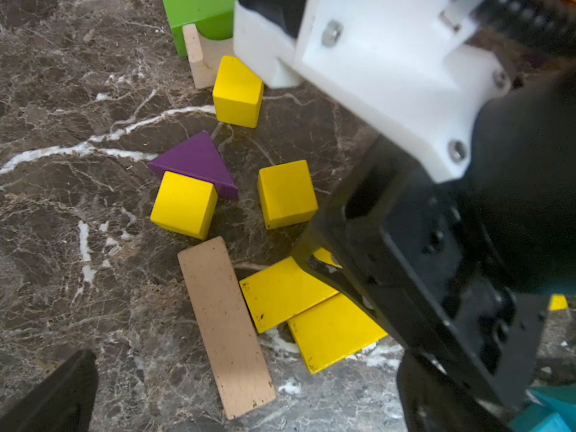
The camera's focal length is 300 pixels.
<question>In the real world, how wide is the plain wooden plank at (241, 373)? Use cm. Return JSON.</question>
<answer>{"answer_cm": 2.9}</answer>
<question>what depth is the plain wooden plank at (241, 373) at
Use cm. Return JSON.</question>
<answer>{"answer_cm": 16.7}</answer>
